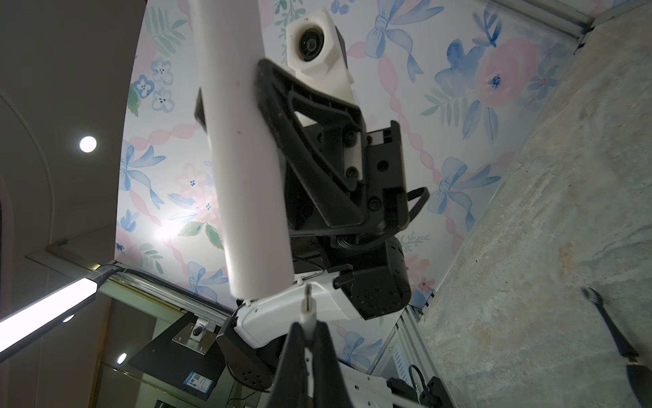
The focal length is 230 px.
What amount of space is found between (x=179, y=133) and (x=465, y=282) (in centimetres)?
78.1

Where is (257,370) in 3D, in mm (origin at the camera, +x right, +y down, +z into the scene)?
(-79, 225, 332)

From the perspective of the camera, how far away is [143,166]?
0.635m

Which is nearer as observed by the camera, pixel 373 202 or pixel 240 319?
pixel 373 202

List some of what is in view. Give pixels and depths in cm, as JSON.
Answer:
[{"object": "small label", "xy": [197, 383], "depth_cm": 60.3}, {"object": "black box", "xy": [165, 357], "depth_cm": 63.1}]

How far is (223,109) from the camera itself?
0.237ft

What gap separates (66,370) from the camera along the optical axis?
1940 millimetres

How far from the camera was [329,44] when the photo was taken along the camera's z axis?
0.496 feet

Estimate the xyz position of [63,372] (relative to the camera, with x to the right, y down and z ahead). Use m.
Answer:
(-2.096, 1.327, 1.920)

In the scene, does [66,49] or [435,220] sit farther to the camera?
[66,49]

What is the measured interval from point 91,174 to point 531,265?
2270mm

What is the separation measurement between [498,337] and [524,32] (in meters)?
0.611

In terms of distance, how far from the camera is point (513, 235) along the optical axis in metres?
0.442

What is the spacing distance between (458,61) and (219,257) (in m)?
0.799

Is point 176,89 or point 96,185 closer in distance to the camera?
point 176,89

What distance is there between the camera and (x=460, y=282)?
0.526 metres

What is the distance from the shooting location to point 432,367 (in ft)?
1.668

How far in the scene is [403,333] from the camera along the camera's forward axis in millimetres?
653
